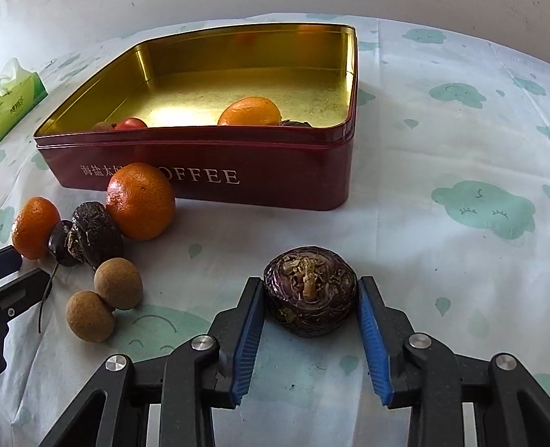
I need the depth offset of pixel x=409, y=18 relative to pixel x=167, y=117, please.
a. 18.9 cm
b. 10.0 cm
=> a.
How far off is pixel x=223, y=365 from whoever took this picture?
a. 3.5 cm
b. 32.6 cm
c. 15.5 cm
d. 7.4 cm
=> d.
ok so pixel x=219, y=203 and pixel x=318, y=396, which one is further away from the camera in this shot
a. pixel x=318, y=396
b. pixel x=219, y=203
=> b.
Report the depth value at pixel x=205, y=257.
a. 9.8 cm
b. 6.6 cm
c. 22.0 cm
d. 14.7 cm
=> d.
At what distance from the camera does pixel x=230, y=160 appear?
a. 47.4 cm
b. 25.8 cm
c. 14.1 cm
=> c.
